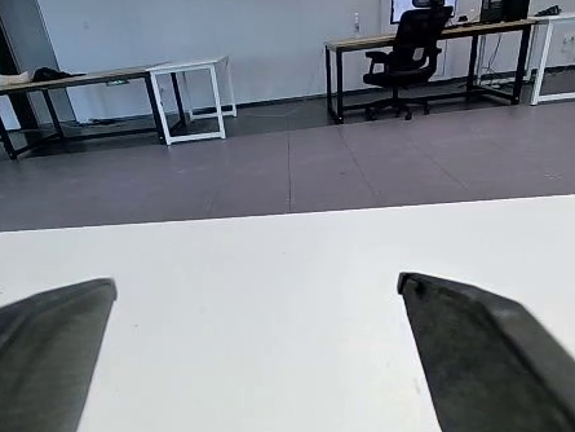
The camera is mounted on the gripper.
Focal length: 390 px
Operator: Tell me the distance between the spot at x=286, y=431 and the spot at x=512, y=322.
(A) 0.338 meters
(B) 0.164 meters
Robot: (B)
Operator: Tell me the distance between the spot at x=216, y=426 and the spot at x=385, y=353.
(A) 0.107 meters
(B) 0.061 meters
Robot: (A)
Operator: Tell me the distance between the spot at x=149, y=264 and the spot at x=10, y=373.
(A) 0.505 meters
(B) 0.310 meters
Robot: (B)
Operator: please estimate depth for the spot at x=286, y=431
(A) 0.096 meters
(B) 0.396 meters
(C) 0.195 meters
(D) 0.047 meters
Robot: (C)
